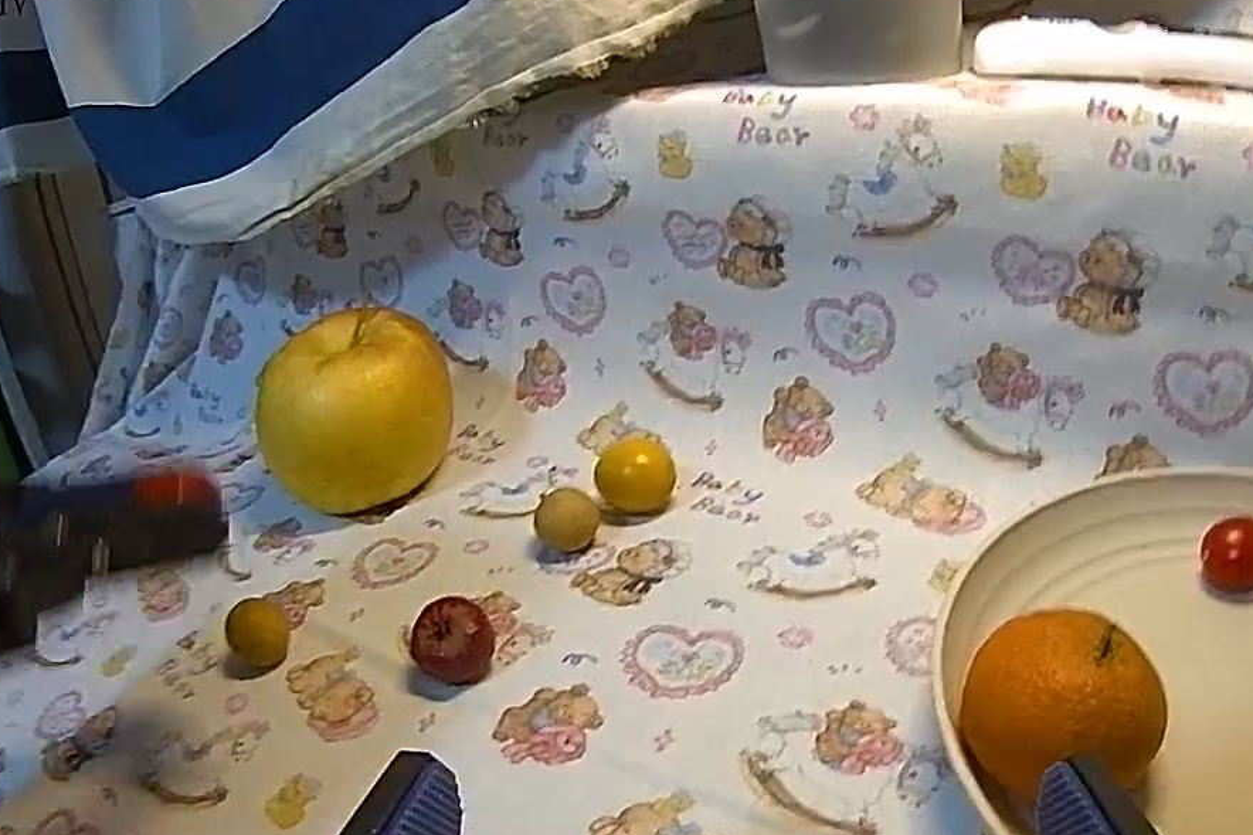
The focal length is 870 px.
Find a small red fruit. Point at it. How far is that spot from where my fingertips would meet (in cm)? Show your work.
Where the fingertips would meet: pixel (757, 767), depth ≈ 12.9 cm
Small red fruit: pixel (454, 642), depth ≈ 24.3 cm
Forward = object depth - fingertip depth = 24.3 - 12.9 = 11.4 cm
Right of the fingertips ≈ -8.8 cm
Down from the fingertips ≈ -0.3 cm
Straight-line distance = √(forward² + right² + down²) = √(11.4² + (-8.8)² + (-0.3)²) = 14.4 cm
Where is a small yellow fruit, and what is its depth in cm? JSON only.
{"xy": [635, 475], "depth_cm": 31.2}
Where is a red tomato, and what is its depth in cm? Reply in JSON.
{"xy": [1242, 546], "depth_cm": 23.9}
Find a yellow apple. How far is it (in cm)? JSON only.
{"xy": [352, 406], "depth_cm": 30.6}
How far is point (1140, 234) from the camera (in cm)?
24.6
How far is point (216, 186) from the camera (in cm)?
36.1
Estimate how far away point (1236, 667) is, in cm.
21.8
